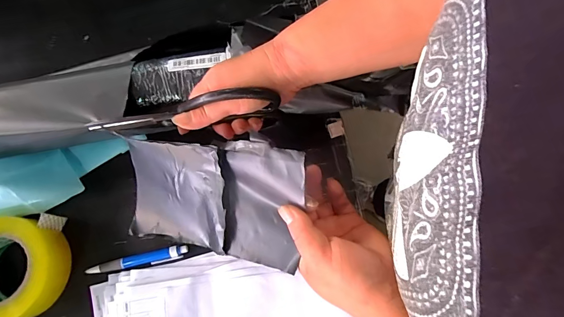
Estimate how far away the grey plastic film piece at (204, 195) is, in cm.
34.8
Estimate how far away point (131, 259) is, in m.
0.442
